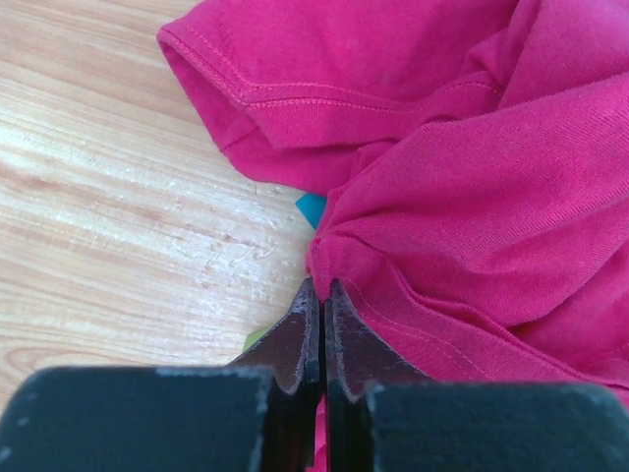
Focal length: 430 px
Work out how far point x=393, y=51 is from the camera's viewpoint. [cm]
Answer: 18.7
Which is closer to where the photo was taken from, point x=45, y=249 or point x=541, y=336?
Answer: point x=541, y=336
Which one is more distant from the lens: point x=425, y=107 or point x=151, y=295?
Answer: point x=151, y=295
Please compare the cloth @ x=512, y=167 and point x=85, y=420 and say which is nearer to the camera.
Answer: point x=85, y=420
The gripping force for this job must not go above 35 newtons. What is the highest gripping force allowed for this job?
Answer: The highest gripping force allowed is 35 newtons.
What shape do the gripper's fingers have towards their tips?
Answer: The fingers taper to a narrow point at their tips.
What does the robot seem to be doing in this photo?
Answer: It seems to be gripping and moving a piece of pink fabric on a wooden surface.
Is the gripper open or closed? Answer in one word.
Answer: Closed
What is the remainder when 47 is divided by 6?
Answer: The remainder is 5.
